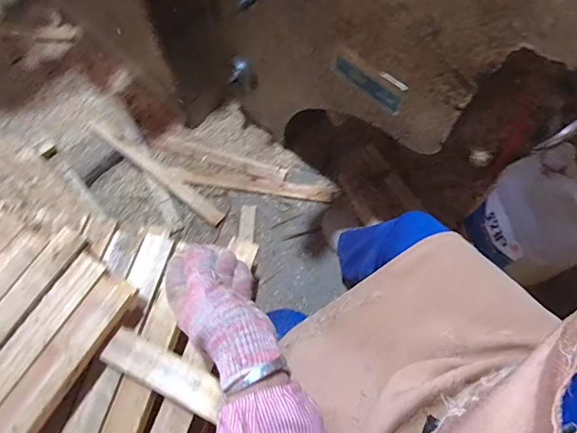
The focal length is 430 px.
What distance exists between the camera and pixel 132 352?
0.50 m

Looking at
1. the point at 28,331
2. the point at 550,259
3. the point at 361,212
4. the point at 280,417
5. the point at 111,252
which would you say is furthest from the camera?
the point at 361,212

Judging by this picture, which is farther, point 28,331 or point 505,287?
point 505,287

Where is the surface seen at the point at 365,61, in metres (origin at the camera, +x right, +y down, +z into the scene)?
(0.130, -0.261, 0.718)

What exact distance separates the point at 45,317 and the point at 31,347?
0.03m

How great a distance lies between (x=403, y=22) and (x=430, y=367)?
47.5 centimetres

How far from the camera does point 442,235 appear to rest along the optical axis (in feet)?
2.15

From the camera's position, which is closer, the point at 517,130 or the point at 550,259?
the point at 550,259

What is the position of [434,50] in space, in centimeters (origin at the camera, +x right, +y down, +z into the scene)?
(20.7, -23.5, 60.2)

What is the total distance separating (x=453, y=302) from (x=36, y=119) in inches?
48.31

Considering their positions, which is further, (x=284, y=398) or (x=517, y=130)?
(x=517, y=130)

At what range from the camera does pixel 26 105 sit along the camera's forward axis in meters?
1.27

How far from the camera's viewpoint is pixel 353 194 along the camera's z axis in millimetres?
1176

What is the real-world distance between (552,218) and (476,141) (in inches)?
18.05

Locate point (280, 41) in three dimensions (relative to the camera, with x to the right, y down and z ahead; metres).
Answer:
(-0.017, -0.354, 0.861)

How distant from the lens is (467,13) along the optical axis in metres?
0.53

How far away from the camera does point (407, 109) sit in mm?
728

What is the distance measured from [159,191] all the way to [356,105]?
0.62 metres

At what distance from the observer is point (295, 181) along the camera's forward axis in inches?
47.60

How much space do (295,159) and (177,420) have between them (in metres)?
0.86

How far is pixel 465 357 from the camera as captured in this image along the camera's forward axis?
556mm

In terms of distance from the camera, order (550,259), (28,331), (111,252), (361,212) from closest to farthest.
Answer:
(28,331)
(111,252)
(550,259)
(361,212)

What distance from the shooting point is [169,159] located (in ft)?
4.00
